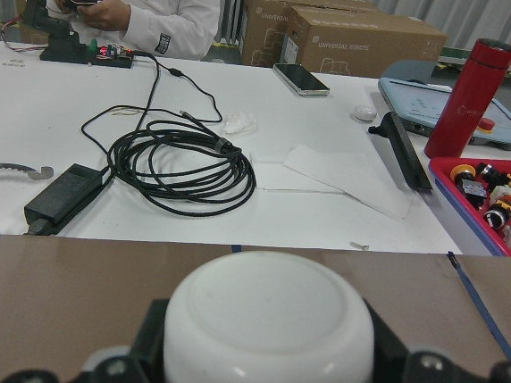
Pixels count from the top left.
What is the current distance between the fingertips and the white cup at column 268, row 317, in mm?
That's about 50 millimeters.
